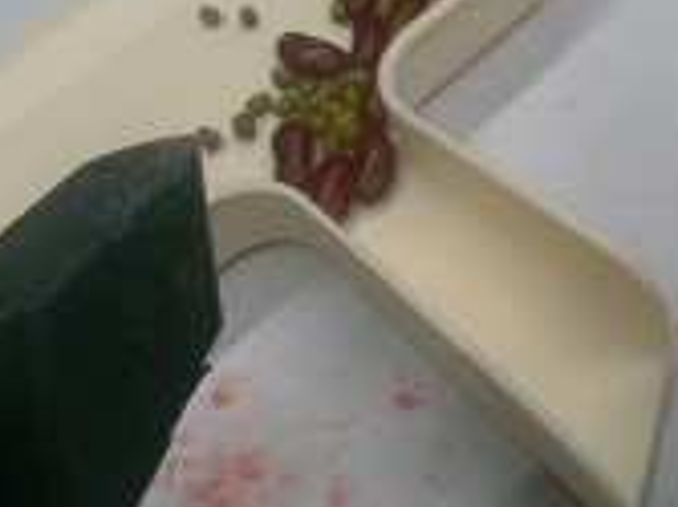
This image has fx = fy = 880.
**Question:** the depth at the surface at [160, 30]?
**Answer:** 21.2 centimetres

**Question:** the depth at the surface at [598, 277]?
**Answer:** 13.7 centimetres

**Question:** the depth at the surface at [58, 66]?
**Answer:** 21.6 centimetres

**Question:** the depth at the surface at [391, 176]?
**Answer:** 16.7 centimetres

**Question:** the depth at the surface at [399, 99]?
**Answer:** 16.4 centimetres

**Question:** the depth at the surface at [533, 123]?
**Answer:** 16.5 centimetres

